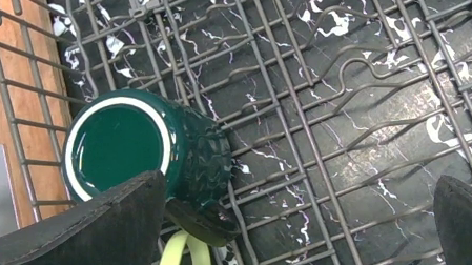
Would you be wrong to say the dark green mug is in neither the centre nor the left of the picture?

yes

Sorting the image centre and the dark green mug by x descending, which comes first, the object or the centre?

the centre

